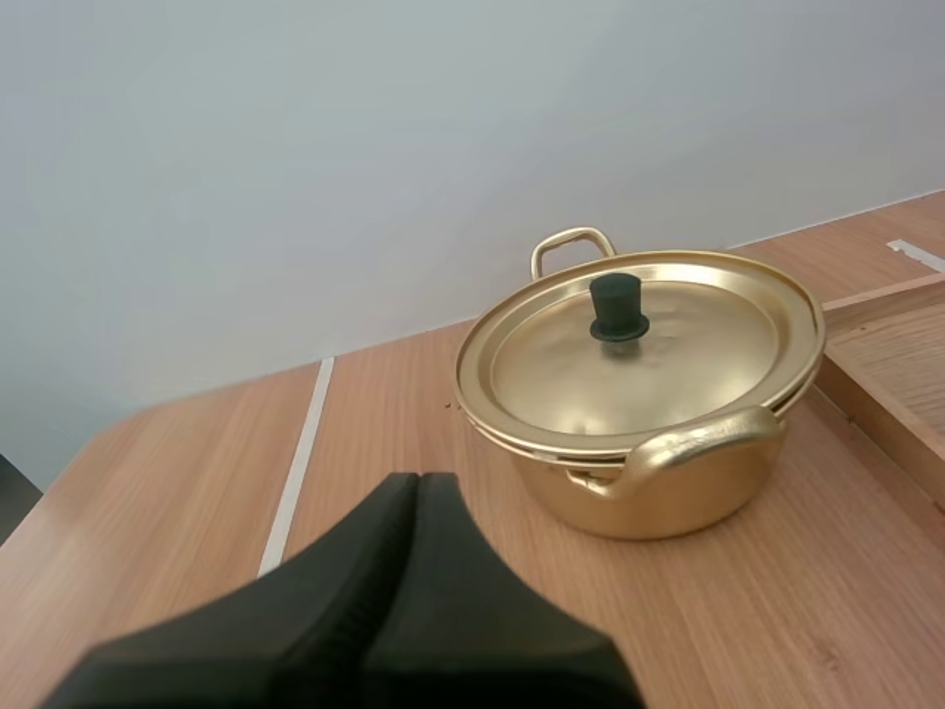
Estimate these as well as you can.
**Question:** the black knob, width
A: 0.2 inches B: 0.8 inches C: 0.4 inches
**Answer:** B

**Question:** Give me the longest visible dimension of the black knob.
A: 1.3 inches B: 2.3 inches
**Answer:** A

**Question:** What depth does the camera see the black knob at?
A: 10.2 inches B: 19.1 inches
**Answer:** A

